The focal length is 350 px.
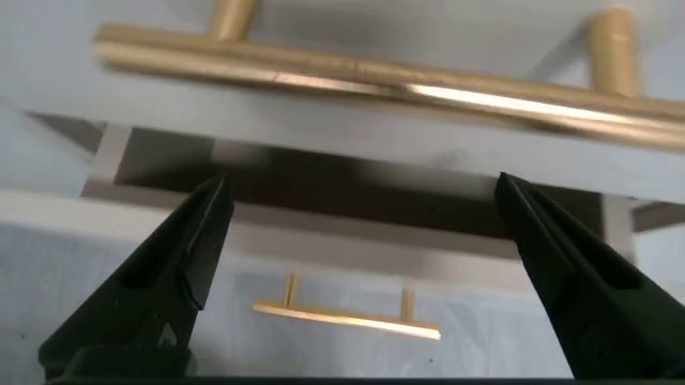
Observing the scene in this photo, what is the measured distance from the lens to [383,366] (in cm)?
64.0

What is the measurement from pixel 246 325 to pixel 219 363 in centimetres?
8.2

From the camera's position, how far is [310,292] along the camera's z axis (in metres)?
0.679

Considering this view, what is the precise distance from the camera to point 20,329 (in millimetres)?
677

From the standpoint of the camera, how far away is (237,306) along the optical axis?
0.675 meters

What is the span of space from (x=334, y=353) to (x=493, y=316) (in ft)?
1.023

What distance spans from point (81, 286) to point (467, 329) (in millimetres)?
767

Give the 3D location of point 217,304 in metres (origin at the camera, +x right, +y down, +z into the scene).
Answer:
(-0.241, 0.220, 0.680)

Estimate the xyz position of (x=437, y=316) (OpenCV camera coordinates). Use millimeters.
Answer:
(185, 238, 666)

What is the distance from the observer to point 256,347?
0.656m

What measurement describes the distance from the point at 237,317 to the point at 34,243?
0.464m

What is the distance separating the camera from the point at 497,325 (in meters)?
0.655

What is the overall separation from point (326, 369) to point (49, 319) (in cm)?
55.7

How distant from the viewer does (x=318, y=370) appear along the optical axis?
2.112 feet

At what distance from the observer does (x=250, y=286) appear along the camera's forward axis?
0.685 metres

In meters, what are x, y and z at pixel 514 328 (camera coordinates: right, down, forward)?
(0.327, 0.259, 0.652)

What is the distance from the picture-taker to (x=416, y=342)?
0.652m
